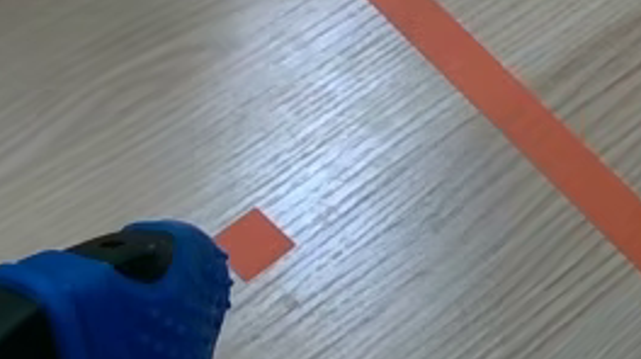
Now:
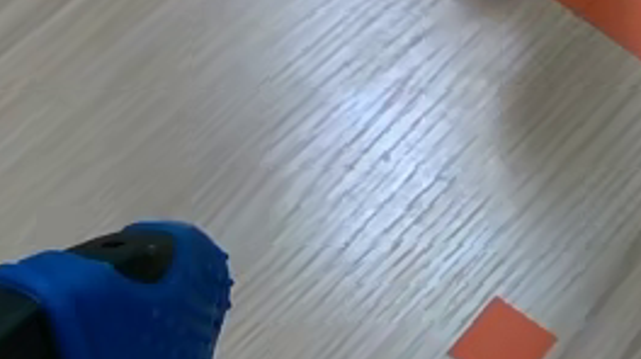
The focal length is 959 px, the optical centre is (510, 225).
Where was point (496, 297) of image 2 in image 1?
[257, 207]
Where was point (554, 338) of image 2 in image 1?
[292, 243]
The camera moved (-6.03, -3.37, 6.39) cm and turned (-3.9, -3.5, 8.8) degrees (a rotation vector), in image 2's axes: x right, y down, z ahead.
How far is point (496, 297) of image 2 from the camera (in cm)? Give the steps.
Same point in image 1: (257, 207)
Lens distortion: small
With the camera's turn undone = (257, 207) rotated by (3.9, 3.5, -8.8) degrees = (313, 177)
Disparity in x = 313 - 496 = -183 px
Pixels from centre = 313 - 510 = -197 px
Depth = (focal length * move right - pixels from centre * move ahead) / disparity = (959 * (-6.03) - (-197) * 6.39) / (-183) = (-5782.77 - (-1258.83)) / (-183) = -4523.94 / (-183) = 24.7 cm
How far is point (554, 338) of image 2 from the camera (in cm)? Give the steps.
Same point in image 1: (292, 243)
Lens distortion: small
With the camera's turn undone = (292, 243) rotated by (3.9, 3.5, -8.8) degrees = (353, 206)
Disparity in x = 353 - 554 = -201 px
Pixels from centre = 353 - 510 = -157 px
Depth = (focal length * move right - pixels from centre * move ahead) / disparity = (959 * (-6.03) - (-157) * 6.39) / (-201) = (-5782.77 - (-1003.23)) / (-201) = -4779.54 / (-201) = 23.8 cm
